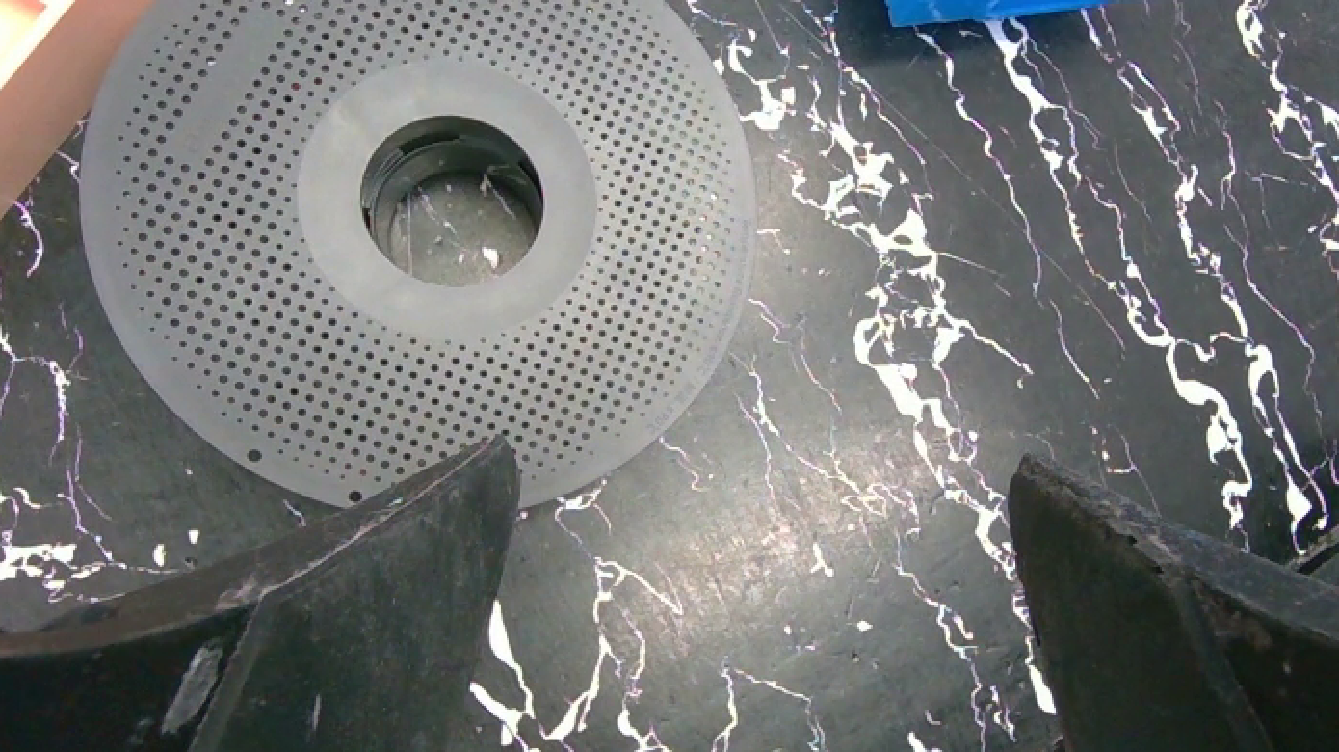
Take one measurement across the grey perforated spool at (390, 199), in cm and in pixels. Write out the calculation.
Actual size ≈ 19.7 cm
Edge pixels: (83, 199), (754, 199)
Size in the image = 754 - 83 = 671 px
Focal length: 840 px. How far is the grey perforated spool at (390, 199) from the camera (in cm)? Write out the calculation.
Distance from the camera = focal length · actual size / size in the image = 840 · 19.7 / 671 = 24.7 cm
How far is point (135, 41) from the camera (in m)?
0.238
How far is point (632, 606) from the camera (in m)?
0.333
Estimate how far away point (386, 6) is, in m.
0.260
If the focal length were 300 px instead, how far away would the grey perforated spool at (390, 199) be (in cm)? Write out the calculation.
Distance from the camera = focal length · actual size / size in the image = 300 · 19.7 / 671 = 8.8 cm
